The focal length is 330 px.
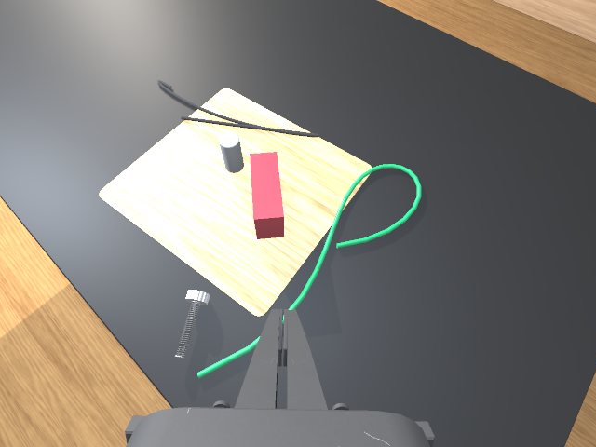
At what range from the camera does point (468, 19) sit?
182.3cm

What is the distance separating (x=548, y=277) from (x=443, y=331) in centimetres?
17.8

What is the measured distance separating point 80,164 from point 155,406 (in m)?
0.711

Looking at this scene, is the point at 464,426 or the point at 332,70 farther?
the point at 332,70

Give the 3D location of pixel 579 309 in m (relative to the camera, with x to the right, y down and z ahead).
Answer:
(0.375, 0.114, 0.447)

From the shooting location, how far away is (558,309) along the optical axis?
1.462 feet

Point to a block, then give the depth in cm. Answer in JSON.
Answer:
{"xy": [266, 196], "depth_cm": 44.0}

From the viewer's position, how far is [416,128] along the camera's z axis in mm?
592

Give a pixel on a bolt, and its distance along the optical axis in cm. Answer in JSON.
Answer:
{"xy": [190, 322], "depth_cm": 39.9}

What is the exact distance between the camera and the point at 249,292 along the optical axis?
43.8 centimetres

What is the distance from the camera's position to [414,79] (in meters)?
0.653

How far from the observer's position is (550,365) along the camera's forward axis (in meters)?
0.412

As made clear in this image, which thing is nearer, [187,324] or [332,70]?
[187,324]

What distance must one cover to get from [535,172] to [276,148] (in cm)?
43.5

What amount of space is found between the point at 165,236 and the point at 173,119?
23.5cm

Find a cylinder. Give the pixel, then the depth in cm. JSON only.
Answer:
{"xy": [231, 152], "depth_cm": 48.4}

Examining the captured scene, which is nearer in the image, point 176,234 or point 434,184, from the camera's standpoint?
point 176,234

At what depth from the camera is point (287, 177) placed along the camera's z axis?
1.738 feet

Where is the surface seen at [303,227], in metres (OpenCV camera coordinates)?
(0.006, 0.006, 0.488)

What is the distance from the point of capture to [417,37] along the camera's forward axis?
718 millimetres
